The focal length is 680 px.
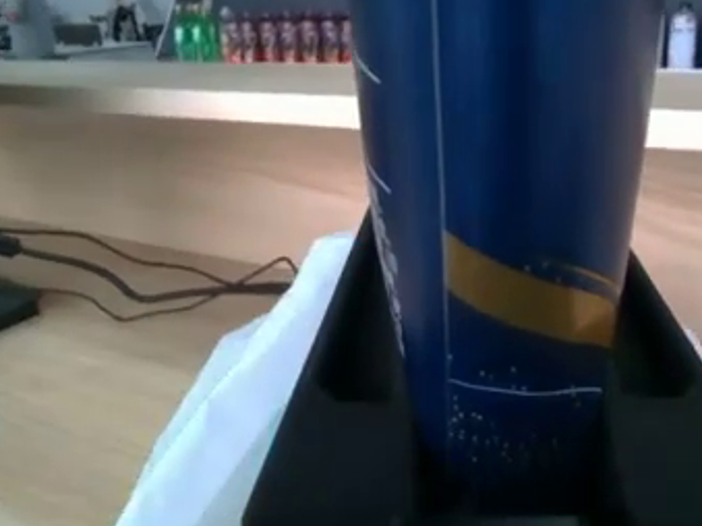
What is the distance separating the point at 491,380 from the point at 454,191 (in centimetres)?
2.1

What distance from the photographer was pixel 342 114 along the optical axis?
39.5 centimetres

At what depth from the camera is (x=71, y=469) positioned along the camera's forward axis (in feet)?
1.299

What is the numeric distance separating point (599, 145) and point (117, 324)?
0.528m

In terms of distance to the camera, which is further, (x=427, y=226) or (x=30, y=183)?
(x=30, y=183)

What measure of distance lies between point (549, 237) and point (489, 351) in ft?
0.046

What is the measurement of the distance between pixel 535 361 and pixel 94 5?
13.038ft

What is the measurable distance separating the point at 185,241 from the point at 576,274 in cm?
60.3

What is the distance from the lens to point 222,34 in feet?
7.083

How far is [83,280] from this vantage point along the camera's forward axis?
619mm

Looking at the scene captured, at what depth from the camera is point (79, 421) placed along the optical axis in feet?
1.425

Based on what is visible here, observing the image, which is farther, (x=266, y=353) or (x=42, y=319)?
(x=42, y=319)

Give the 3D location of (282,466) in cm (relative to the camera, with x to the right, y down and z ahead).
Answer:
(-0.7, 2.1, 7.4)

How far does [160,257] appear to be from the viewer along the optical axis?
0.640 metres

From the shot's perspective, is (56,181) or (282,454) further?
(56,181)

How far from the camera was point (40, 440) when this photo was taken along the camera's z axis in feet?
1.390

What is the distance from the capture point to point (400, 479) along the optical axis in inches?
2.82

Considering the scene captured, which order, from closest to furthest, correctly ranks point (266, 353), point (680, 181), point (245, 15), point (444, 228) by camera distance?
point (444, 228) < point (266, 353) < point (680, 181) < point (245, 15)

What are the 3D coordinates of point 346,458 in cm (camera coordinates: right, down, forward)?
(0.0, 2.1, 7.4)

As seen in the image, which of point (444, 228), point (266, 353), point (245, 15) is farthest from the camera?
point (245, 15)

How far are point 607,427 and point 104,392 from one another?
431mm

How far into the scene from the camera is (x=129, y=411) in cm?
44.0

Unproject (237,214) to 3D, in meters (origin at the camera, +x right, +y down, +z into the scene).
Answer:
(-0.093, -0.041, 0.593)
